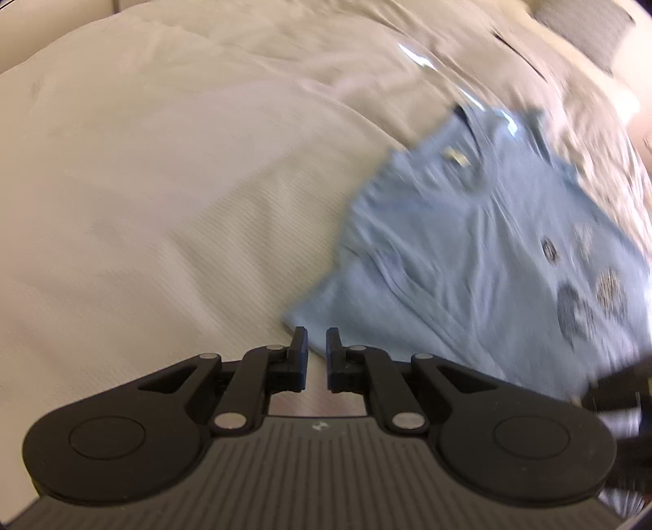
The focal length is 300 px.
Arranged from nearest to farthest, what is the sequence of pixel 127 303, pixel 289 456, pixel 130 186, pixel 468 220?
pixel 289 456
pixel 127 303
pixel 130 186
pixel 468 220

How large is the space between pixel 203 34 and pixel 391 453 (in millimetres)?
594

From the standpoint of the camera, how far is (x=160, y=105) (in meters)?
0.28

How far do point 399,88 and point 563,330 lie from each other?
0.38 metres

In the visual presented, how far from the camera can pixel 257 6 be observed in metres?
0.48

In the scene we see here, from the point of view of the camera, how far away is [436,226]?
0.844 feet

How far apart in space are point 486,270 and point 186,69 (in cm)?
44.2

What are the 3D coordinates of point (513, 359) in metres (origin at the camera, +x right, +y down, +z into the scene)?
(0.159, 0.081, 0.208)

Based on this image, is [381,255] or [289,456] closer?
[289,456]

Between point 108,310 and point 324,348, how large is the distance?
0.514 ft

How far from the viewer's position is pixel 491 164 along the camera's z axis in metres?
0.33

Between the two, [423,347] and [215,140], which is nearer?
[423,347]

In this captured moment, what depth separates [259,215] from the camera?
9.32 inches

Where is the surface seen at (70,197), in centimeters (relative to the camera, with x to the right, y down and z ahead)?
(-23.9, -6.2, 20.9)

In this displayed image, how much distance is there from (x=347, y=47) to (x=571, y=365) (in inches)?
21.49

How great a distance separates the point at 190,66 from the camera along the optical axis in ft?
1.09

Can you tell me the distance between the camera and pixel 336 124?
311 mm

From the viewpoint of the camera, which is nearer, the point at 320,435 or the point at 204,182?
the point at 320,435

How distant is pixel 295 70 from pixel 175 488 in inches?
17.36

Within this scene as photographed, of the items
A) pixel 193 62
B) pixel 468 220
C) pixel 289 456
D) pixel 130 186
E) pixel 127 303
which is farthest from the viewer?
pixel 193 62

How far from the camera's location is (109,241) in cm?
20.0

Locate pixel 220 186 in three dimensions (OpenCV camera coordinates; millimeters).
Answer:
(-87, -65, 244)

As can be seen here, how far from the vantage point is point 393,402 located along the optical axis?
7.0 centimetres
